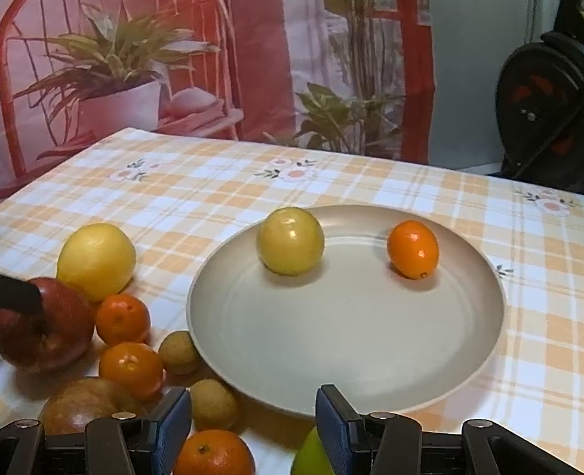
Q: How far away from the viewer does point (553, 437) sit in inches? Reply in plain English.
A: The camera is 7.5 in from point (553, 437).
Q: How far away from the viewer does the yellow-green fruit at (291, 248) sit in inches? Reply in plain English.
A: The camera is 11.8 in from the yellow-green fruit at (291, 248).
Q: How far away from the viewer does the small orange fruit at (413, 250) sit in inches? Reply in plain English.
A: The camera is 11.4 in from the small orange fruit at (413, 250).
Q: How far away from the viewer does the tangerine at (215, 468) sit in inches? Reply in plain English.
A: The camera is 6.6 in from the tangerine at (215, 468).
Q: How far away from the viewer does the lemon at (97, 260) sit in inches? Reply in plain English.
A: The camera is 11.4 in from the lemon at (97, 260).
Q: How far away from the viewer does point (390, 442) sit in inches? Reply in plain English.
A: The camera is 3.2 in from point (390, 442).
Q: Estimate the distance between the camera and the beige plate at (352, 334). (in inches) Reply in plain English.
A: I'd estimate 10.5 in.
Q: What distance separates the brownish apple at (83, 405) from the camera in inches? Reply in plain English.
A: 6.6 in, roughly.
